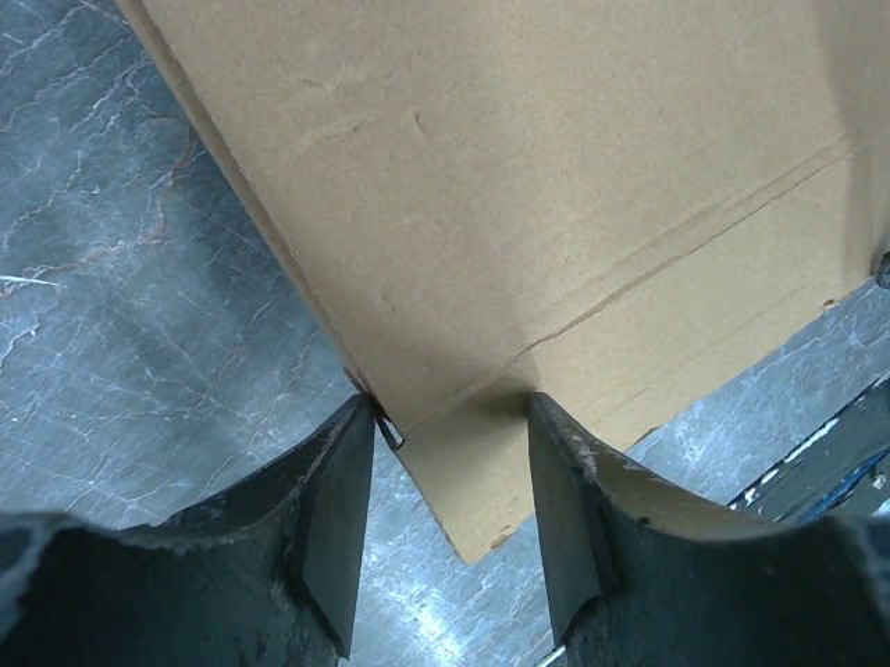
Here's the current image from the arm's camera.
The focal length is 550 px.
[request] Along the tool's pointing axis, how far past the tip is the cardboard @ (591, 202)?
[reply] 0.04 m
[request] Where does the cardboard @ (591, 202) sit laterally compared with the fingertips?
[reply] 0.04 m right
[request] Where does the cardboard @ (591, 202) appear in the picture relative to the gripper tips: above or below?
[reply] above
